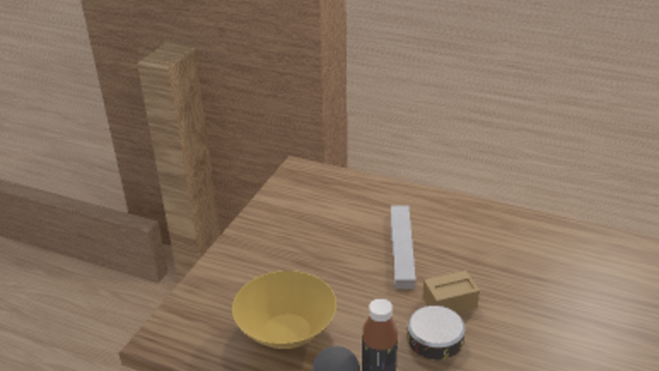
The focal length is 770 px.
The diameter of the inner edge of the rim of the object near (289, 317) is 15.2 centimetres.
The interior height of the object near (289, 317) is 5.3 centimetres.
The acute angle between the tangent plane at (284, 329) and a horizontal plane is 0 deg.
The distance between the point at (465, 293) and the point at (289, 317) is 27.4 centimetres.
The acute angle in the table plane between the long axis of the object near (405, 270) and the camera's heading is 2 deg.
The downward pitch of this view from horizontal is 35 deg.
